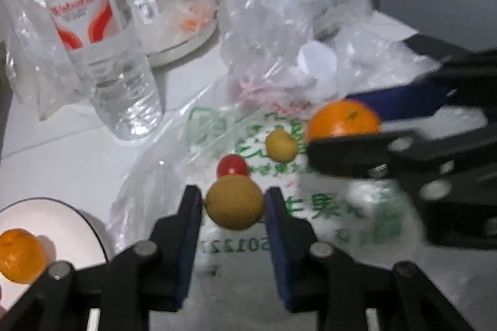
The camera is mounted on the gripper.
width of the small yellow-brown fruit at <233, 200> = 24 millimeters
the white plate at <64, 232> depth value = 188 millimeters
distance camera to the red cherry tomato at <231, 164> = 210 millimeters
